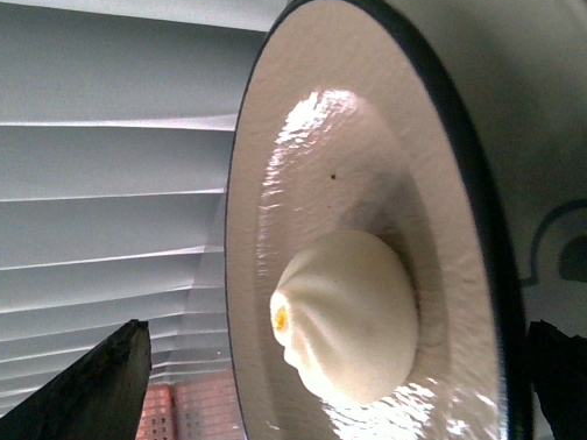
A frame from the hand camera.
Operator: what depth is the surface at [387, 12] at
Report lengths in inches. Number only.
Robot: 4.1
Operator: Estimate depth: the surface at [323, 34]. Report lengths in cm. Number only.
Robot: 14.3
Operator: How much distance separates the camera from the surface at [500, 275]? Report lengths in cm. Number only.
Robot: 7.7
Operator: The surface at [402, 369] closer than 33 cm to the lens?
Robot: Yep.
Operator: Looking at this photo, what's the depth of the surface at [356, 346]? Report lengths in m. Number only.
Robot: 0.130
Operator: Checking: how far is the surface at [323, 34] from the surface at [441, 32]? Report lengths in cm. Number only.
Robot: 4.3
